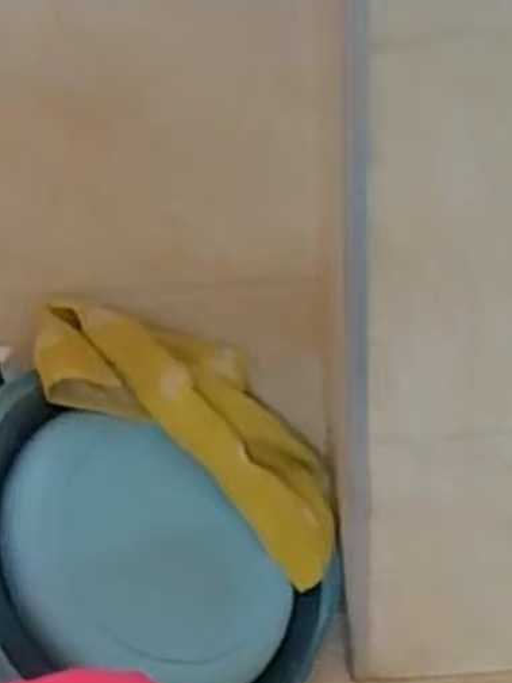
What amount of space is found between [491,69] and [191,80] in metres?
0.275

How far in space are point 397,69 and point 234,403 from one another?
0.395 m

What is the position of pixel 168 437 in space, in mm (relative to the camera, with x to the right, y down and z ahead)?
(-75, 82, 913)

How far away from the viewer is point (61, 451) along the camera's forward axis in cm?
85.7

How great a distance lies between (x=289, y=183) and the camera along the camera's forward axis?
3.087 feet

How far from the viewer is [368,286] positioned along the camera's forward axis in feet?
2.485

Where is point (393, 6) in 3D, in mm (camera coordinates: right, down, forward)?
(74, -180, 604)

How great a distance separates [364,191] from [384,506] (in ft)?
0.889

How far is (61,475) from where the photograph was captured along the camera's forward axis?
85.2cm

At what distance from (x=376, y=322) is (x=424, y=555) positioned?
21.4cm

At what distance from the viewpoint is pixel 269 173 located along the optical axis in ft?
3.082

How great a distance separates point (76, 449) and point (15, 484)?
5.7cm

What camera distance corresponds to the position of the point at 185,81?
86.6 cm

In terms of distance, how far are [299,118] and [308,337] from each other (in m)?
0.201

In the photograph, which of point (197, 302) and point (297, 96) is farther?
point (197, 302)

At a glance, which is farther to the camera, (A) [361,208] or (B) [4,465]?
(B) [4,465]

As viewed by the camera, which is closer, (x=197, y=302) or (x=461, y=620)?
(x=461, y=620)

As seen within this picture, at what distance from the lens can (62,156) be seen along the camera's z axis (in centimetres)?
92.0

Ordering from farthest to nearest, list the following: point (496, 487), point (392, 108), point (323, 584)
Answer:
point (323, 584)
point (496, 487)
point (392, 108)

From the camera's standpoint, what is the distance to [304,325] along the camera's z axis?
99.1cm

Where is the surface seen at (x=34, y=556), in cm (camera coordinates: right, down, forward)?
(-17.4, 16.9, 83.0)

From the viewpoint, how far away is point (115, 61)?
87.0cm

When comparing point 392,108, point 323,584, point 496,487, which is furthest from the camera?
point 323,584
